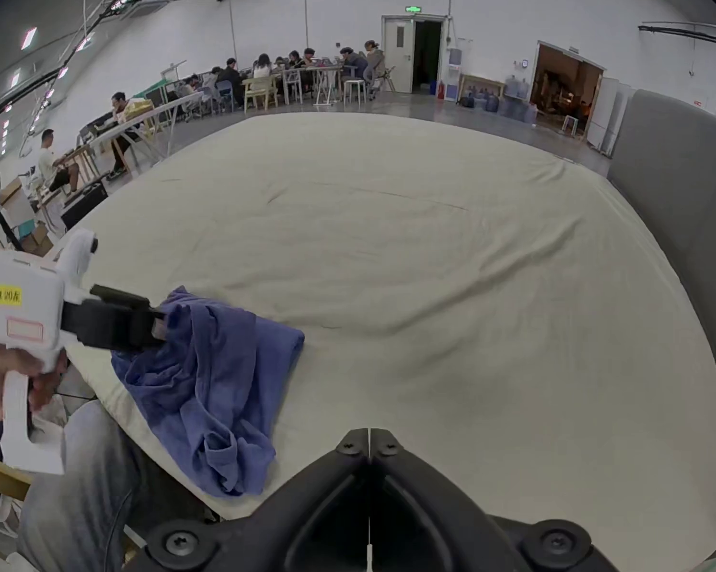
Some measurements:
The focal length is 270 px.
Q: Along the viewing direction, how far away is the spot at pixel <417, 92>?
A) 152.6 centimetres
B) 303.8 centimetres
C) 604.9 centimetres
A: C)
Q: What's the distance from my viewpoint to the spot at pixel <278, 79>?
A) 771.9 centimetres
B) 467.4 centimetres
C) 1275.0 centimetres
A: B)
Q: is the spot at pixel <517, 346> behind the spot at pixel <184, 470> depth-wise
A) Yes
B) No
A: A)
